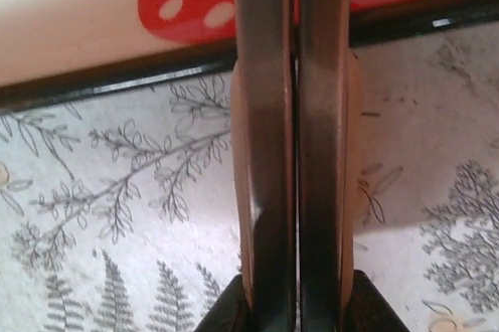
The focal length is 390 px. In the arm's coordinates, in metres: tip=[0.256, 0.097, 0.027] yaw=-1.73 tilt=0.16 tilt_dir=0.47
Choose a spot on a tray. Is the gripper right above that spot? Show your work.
Tray: pixel (55, 6)
Going straight down, the gripper lands at: (296, 291)
Error right in the picture ≈ -0.057 m
Error up in the picture ≈ 0.068 m
Picture right, in the arm's axes = (cos(yaw), sin(yaw)) = (cos(-1.73), sin(-1.73)) = (-0.159, -0.987)
Picture up, in the arm's axes = (-sin(yaw), cos(yaw)) = (0.987, -0.159)
Move = error right × picture right + error up × picture up = -0.057 × (-0.159, -0.987) + 0.068 × (0.987, -0.159) = (0.076, 0.045) m
New position = tip + move = (0.256, 0.097) + (0.076, 0.045) = (0.332, 0.142) m
Distance to move = √(0.076² + 0.045²) = 0.088 m
Lined up (within 0.02 m)? 0.088 ≥ 0.02, so no
